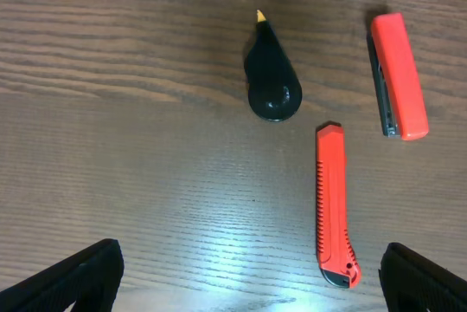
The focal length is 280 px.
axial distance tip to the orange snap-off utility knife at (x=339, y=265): 0.113 meters
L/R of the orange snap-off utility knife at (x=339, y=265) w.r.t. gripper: right
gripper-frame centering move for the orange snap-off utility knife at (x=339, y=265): right 0.081 meters; down 0.128 meters
